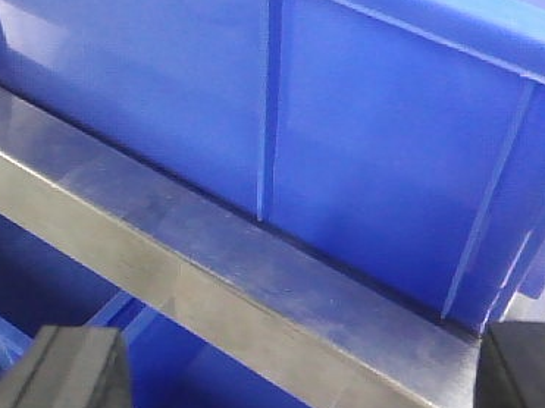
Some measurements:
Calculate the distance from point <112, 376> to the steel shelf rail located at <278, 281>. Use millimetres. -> About 229 mm.
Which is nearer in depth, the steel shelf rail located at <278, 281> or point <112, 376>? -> Point <112, 376> is in front.
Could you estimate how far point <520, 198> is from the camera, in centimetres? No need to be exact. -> I'd say 27 cm.
